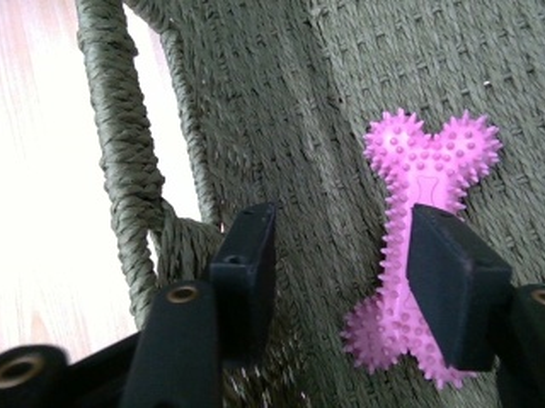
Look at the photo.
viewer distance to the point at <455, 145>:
0.150 metres
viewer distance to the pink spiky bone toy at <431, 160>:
0.153 metres
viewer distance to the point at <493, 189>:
0.169 metres
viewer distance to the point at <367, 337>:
0.154 metres
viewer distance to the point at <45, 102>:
0.271 metres
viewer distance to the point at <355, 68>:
0.197 metres
